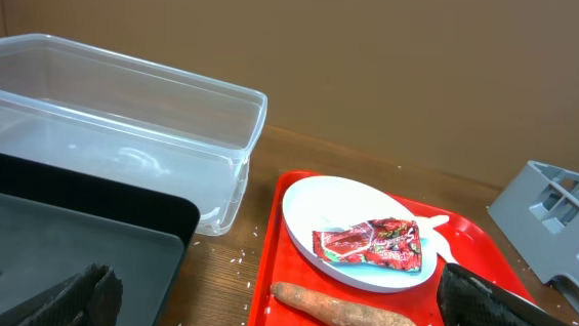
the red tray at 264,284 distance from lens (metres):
0.294
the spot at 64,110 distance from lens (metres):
0.271
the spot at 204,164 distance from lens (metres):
0.295
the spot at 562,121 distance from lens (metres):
0.591
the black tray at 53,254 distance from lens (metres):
0.270
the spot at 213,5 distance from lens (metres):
0.533
